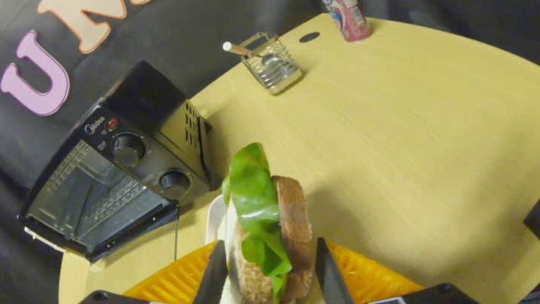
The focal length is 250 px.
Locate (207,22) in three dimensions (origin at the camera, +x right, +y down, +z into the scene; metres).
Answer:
(-0.172, -0.406, 0.568)

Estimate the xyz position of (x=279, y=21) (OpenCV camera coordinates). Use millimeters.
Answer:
(26, -430, 613)

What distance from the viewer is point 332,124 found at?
0.942 ft

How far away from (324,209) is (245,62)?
0.910 ft

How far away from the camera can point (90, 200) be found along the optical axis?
40.5cm

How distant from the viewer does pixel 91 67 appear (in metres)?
0.539

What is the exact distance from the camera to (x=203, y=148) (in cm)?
36.1

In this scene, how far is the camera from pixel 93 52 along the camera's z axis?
0.510m

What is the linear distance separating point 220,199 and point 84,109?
70.8 centimetres

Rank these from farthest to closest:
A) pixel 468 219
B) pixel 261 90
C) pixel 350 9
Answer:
pixel 261 90 → pixel 350 9 → pixel 468 219

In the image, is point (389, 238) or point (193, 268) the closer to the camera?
point (193, 268)

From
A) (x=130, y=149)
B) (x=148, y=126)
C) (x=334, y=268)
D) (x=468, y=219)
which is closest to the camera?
(x=334, y=268)

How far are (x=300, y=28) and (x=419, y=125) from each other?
1.772 feet

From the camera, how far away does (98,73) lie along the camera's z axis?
0.561m

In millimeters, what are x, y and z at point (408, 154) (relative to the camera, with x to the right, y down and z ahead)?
(128, 2, 203)

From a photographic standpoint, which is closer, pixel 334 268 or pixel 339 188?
pixel 334 268

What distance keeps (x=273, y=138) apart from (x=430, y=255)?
249mm

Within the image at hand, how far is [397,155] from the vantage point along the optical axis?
0.685ft

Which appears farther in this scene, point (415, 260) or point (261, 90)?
point (261, 90)

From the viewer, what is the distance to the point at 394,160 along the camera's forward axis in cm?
20.7

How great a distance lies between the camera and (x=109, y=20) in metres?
0.466

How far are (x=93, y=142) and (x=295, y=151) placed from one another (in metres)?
0.228

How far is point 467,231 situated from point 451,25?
805mm
